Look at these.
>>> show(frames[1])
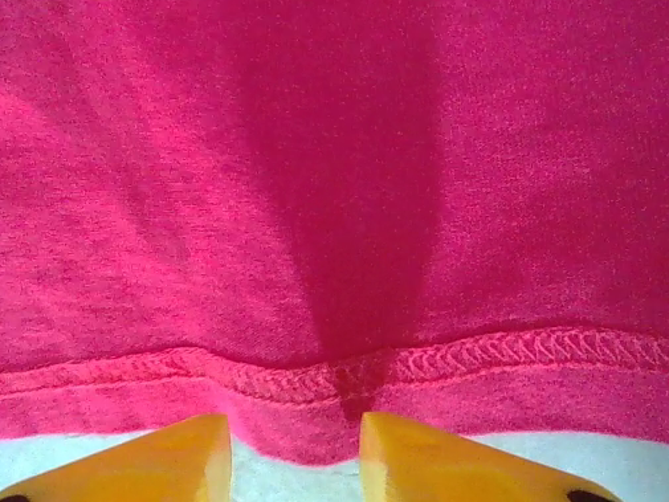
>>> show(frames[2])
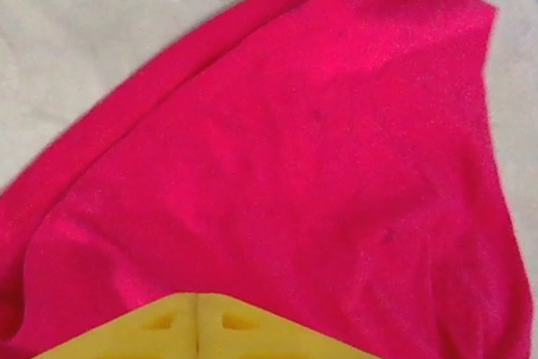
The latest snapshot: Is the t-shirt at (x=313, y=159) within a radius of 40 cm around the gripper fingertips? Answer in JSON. {"answer": true}
